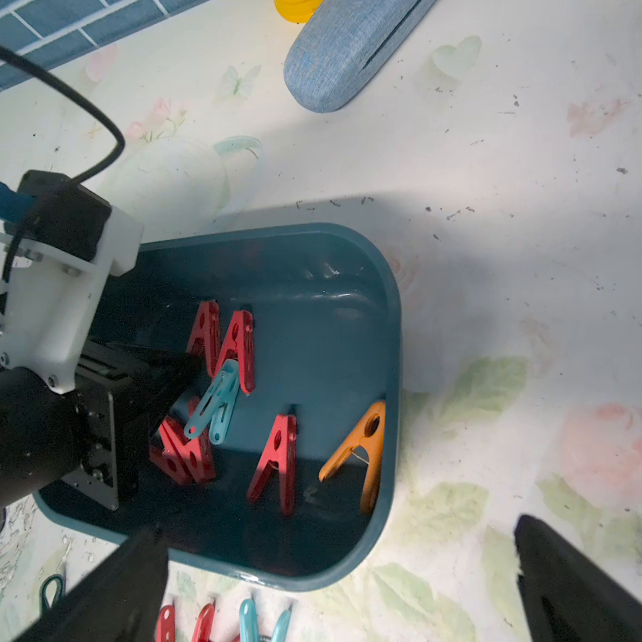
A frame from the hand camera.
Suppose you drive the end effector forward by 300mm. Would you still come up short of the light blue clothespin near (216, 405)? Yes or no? No
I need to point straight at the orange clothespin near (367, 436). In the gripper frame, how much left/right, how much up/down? Right 0.8in; down 2.3in
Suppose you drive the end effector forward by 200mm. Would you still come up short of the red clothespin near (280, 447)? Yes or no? No
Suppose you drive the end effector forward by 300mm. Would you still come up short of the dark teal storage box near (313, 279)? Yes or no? No
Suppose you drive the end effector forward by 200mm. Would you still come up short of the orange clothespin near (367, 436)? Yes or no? No
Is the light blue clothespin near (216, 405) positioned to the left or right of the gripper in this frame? Left
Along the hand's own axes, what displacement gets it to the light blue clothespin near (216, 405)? Left 3.2in; down 2.8in; forward 5.7in
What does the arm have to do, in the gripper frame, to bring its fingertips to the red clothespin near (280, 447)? Left 1.3in; down 3.1in; forward 4.5in
